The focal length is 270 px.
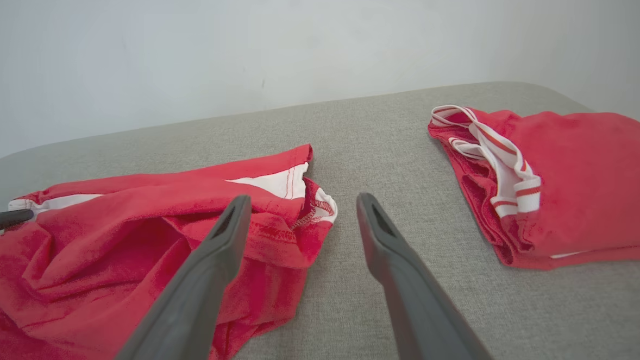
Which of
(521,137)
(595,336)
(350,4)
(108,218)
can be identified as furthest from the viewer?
(350,4)

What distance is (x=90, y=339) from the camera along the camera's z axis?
0.430ft

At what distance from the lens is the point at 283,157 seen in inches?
10.09

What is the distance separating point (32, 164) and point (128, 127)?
277 millimetres

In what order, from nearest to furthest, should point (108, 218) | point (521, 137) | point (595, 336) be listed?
1. point (595, 336)
2. point (108, 218)
3. point (521, 137)

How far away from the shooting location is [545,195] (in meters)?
0.171

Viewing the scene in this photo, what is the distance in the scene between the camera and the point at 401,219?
8.16 inches

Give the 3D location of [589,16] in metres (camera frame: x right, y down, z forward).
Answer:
(0.514, -0.312, 0.501)

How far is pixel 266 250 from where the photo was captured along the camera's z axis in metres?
0.131

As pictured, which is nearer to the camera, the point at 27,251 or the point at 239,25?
the point at 27,251

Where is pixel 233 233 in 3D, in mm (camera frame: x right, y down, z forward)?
(-29, 18, 88)

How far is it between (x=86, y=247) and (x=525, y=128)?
1.084ft

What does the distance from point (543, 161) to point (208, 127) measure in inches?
15.67

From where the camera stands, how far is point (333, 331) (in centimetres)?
15.4

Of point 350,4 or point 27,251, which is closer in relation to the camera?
point 27,251

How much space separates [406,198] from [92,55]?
700mm

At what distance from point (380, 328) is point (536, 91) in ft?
1.493

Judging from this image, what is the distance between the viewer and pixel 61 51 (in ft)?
1.778

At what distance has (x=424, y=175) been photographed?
242mm

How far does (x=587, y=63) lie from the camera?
1.798 feet

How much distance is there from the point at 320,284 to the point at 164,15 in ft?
1.942

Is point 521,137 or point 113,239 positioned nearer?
point 113,239

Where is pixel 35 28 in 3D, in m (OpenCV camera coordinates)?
(-0.586, -0.314, 0.515)
